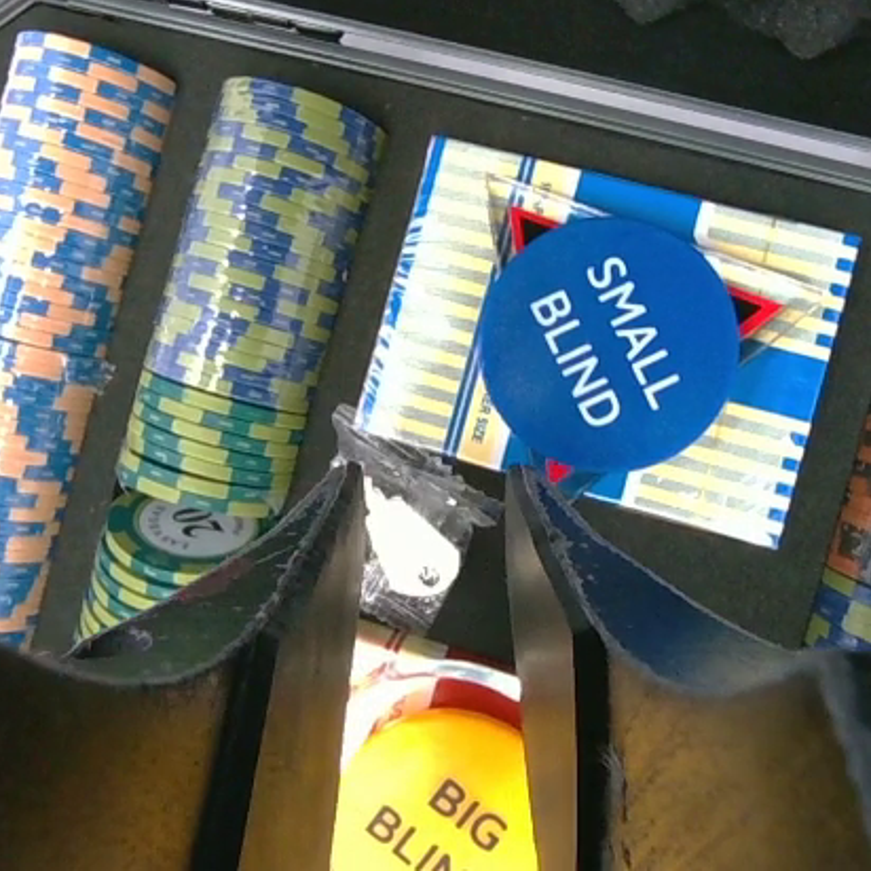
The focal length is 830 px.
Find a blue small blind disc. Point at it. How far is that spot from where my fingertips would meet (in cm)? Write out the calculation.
Where the fingertips would meet: at (435, 483), depth ≈ 14.9 cm
Blue small blind disc: at (609, 326), depth ≈ 15.6 cm
Forward = object depth - fingertip depth = 15.6 - 14.9 = 0.7 cm
Right of the fingertips ≈ 3.3 cm
Down from the fingertips ≈ -2.8 cm
Straight-line distance = sqrt(forward^2 + right^2 + down^2) = sqrt(0.7^2 + 3.3^2 + (-2.8)^2) = 4.4 cm
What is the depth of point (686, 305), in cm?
15.5
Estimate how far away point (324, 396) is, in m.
0.186
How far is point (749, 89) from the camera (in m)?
0.167
